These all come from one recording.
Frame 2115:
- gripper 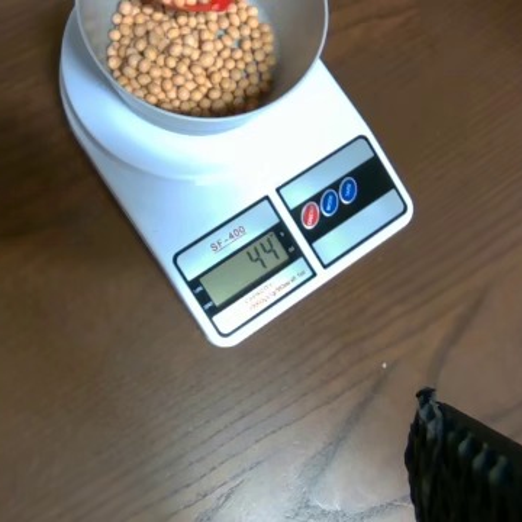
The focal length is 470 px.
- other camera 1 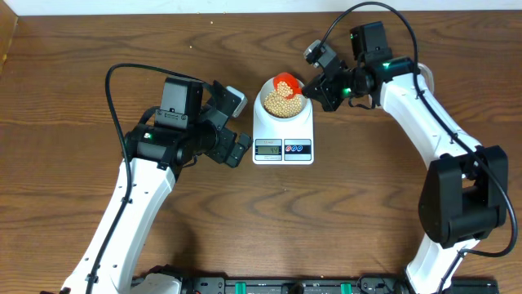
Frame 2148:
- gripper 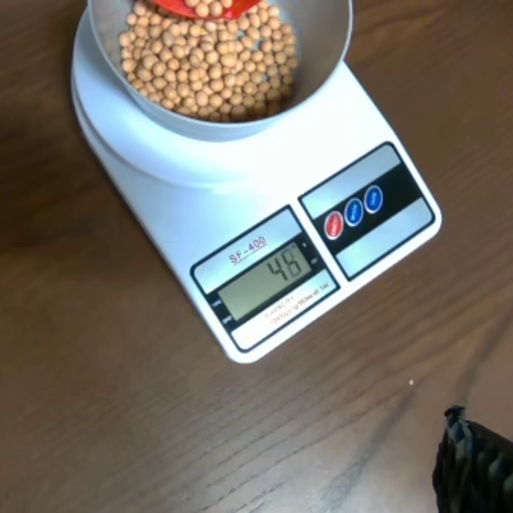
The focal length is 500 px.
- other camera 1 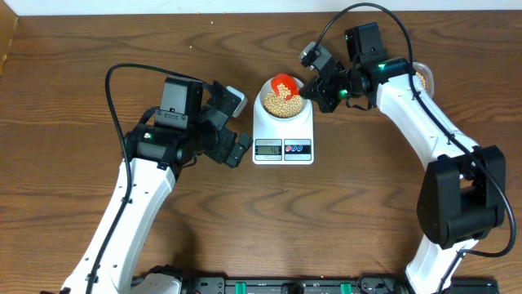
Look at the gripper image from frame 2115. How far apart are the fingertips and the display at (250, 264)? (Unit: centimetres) 18.1 cm
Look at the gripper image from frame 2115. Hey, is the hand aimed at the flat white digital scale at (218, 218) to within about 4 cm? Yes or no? yes
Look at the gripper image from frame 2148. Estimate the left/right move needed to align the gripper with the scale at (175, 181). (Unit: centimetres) left 1.8 cm
